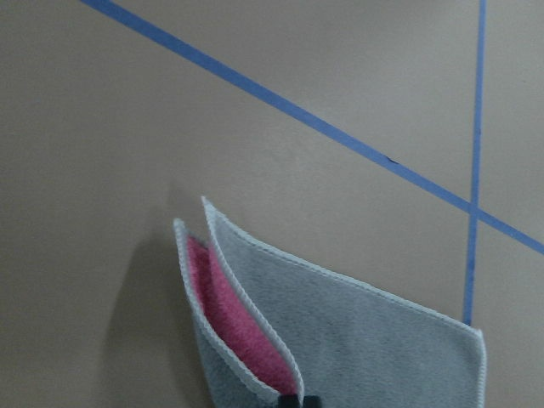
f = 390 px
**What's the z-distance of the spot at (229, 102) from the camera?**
248 mm

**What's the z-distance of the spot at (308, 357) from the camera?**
227 mm

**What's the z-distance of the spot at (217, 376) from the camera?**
195 mm

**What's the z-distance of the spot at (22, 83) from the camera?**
194 mm

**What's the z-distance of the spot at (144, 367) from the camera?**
191 mm

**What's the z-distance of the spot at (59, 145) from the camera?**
195 mm

